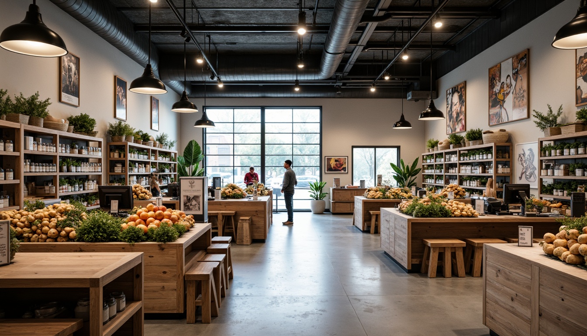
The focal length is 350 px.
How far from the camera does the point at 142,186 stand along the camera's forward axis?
8.09m

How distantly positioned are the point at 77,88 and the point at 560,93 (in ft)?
28.6

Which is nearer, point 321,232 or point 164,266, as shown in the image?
point 164,266

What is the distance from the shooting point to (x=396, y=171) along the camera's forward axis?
485 inches

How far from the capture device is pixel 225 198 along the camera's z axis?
780cm

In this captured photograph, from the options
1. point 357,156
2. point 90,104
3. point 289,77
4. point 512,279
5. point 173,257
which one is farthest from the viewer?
point 357,156

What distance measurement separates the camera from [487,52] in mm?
8570

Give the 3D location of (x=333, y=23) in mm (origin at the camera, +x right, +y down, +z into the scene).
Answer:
(762, -2713, 6652)

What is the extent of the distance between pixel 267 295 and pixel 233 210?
3535 millimetres

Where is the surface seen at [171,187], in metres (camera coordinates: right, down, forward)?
(-2.48, 0.40, 7.18)

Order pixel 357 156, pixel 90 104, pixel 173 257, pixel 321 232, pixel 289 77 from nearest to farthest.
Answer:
pixel 173 257, pixel 90 104, pixel 321 232, pixel 289 77, pixel 357 156

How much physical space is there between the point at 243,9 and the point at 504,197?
6136mm

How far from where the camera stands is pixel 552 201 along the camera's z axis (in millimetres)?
5941

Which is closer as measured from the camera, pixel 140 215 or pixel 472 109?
pixel 140 215

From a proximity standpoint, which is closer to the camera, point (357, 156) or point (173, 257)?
point (173, 257)

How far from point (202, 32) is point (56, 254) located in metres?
6.56

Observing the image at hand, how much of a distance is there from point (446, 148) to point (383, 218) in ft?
15.4

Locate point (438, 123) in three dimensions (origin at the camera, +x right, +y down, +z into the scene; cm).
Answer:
(488, -151, 1187)

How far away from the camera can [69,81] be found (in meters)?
6.30

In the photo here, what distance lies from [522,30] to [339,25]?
3.90 m

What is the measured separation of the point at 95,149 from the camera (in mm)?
6688

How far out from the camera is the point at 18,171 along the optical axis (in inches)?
181

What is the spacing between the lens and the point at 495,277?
3.09m
